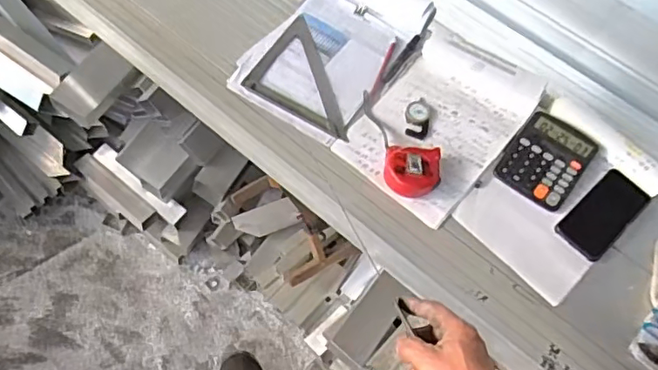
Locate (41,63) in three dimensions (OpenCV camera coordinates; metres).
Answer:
(-0.678, -0.287, 1.289)

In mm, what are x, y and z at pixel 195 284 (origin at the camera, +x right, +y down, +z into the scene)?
(-345, 256, 1421)

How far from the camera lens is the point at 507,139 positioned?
3.305 ft

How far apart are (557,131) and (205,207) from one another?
33.27 inches

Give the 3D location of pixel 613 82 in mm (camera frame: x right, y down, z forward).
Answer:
(571, -206, 1202)

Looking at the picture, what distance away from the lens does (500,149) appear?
3.264 feet

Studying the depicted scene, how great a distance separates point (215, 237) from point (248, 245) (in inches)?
4.04

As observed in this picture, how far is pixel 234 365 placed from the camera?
1200 millimetres

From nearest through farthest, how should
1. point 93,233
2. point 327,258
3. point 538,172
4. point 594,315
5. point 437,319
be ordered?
point 437,319
point 594,315
point 538,172
point 327,258
point 93,233

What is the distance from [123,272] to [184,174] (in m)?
0.303

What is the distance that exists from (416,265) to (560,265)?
0.749ft

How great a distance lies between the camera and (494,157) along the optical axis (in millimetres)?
986

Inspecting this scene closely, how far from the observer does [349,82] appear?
102.8cm

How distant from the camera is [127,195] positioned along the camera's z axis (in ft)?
4.613

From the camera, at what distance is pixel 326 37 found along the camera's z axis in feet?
3.534

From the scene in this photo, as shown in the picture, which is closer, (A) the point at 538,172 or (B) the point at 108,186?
(A) the point at 538,172

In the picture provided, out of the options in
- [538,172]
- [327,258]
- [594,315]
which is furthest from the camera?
[327,258]

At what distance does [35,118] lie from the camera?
1328 mm

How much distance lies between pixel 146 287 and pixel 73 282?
0.188 metres

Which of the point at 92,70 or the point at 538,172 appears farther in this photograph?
the point at 92,70

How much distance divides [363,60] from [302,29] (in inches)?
5.09

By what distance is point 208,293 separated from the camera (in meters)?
1.415

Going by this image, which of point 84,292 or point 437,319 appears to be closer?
point 437,319
